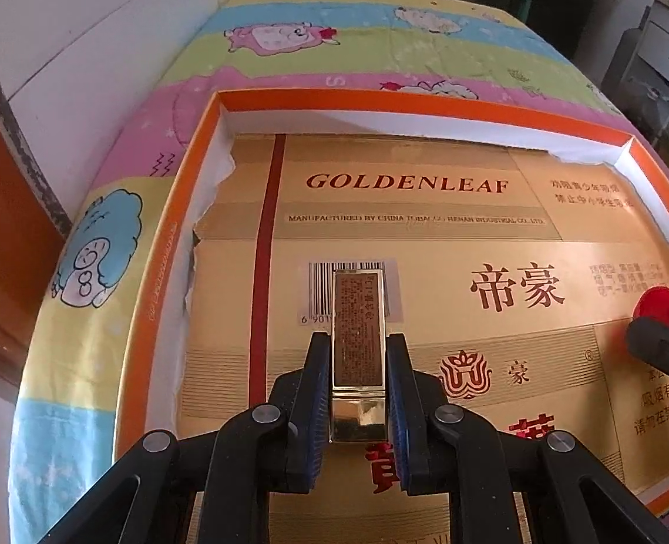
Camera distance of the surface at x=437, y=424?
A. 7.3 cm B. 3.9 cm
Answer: A. 7.3 cm
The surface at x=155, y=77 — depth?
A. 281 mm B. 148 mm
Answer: A. 281 mm
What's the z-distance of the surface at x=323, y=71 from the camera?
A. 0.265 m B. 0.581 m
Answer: A. 0.265 m
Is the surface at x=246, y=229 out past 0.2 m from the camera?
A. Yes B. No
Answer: B. No
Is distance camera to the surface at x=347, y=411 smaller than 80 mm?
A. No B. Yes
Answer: A. No
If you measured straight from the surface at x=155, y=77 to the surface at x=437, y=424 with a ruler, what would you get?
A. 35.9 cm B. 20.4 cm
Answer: A. 35.9 cm
